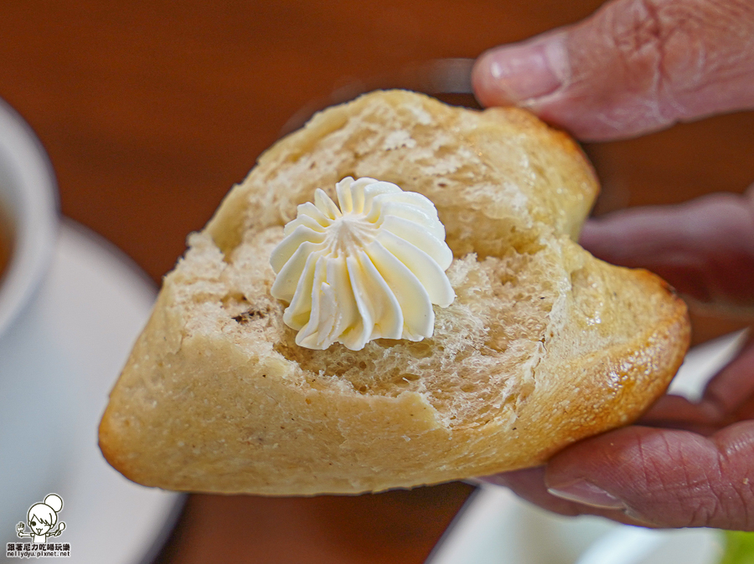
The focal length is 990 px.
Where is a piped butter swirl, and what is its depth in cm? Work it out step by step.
Location: (362, 265)
Edges: (275, 297), (444, 228)
Span in the image = √((444 − 275)² + (297 − 228)²) = 183 px
True span ≈ 2.9 cm
Distance from the camera = focal length × true span ÷ span in the image = 990 × 2.9 ÷ 183 = 15.7 cm
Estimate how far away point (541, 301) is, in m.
0.16
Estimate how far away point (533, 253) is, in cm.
16.9
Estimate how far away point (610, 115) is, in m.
0.21
